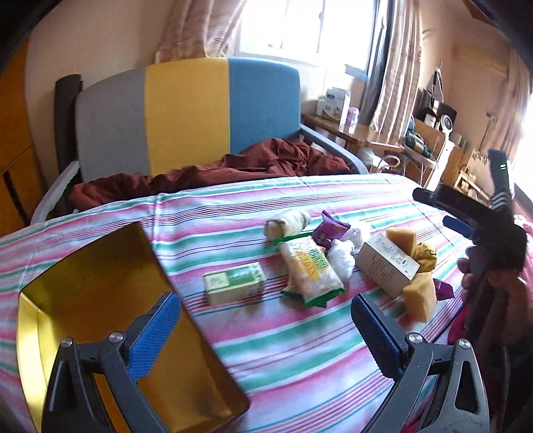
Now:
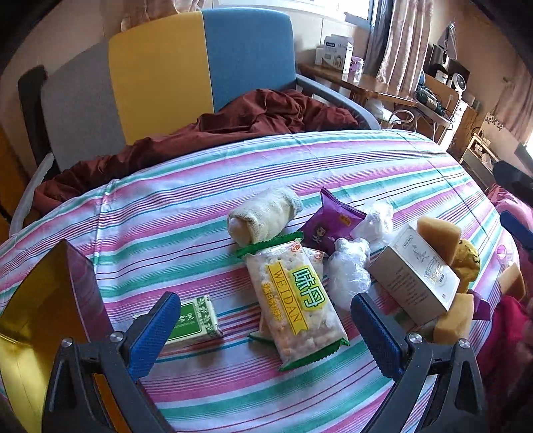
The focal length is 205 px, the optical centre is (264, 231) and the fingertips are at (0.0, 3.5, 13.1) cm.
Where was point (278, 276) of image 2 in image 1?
[300, 252]
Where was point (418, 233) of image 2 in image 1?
[386, 237]
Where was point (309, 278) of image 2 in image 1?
[318, 254]
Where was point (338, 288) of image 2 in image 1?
[335, 265]
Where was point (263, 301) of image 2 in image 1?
[291, 267]
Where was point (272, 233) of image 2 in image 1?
[294, 233]
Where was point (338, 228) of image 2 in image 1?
[333, 234]
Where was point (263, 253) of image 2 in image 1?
[290, 241]
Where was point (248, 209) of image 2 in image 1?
[280, 216]
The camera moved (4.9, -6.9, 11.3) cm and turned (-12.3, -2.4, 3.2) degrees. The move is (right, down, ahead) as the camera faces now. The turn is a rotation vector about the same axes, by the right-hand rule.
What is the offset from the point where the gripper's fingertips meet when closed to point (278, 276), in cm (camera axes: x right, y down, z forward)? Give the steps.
Same point in image 1: (300, 252)
Lens distortion: small
Without the rotation = (300, 252) rotated by (12.3, 2.4, -3.2) degrees = (309, 206)
Shift in y = 206 - 276 = -70 px
Pixels from centre = 206 - 231 = -25 px
Depth = (focal length * move down - pixels from centre * move ahead) / shift = (205 * (-6.9) - (-25) * 11.3) / (-70) = (-1414.5 - (-282.5)) / (-70) = -1132 / (-70) = 16.2 cm
Right of the camera = (x - centre x) * depth / focal length = (278 - 264) * 16.2 / 205 = 1.1 cm
Down from the camera = (y - centre y) * depth / focal length = (276 - 231) * 16.2 / 205 = 3.6 cm
Offset = (right, down, depth) - fingertips = (1.1, 3.6, 16.2) - (0.0, 3.5, 13.1) = (1.1, 0.1, 3.1) cm
Between the fingers? no
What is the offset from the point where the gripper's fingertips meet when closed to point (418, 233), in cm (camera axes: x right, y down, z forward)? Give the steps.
Same point in image 1: (386, 237)
Lens distortion: noticeable, but triangulation still works here
Without the rotation = (386, 237) rotated by (12.3, 2.4, -3.2) degrees = (400, 185)
Shift in y = 185 - 233 = -48 px
Pixels from centre = 185 - 231 = -46 px
Depth = (focal length * move down - pixels from centre * move ahead) / shift = (205 * (-6.9) - (-46) * 11.3) / (-48) = (-1414.5 - (-519.8)) / (-48) = -894.7 / (-48) = 18.6 cm
Right of the camera ≈ 17.6 cm
Down from the camera ≈ 0.2 cm
Offset = (right, down, depth) - fingertips = (17.6, 0.2, 18.6) - (0.0, 3.5, 13.1) = (17.6, -3.3, 5.5) cm
Between the fingers? no
